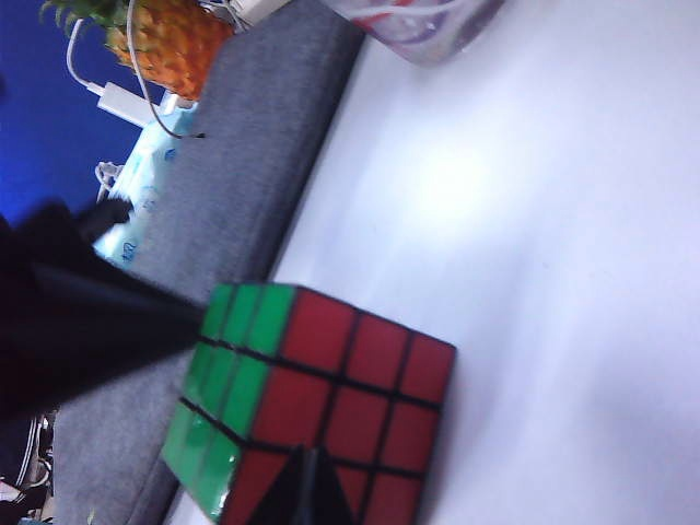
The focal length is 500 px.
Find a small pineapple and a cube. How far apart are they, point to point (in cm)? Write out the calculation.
Small pineapple: pixel (178, 37), depth ≈ 49.6 cm
Cube: pixel (295, 366), depth ≈ 11.9 cm
Gap in the image plane ≈ 29.5 cm
Depth gap = 49.6 - 11.9 = 37.7 cm
Total distance = √(gap in the image plane² + depth gap²) = √(29.5² + 37.7²) = 47.9 cm
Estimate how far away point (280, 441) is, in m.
0.116
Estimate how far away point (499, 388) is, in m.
0.136
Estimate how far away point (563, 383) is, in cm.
12.1
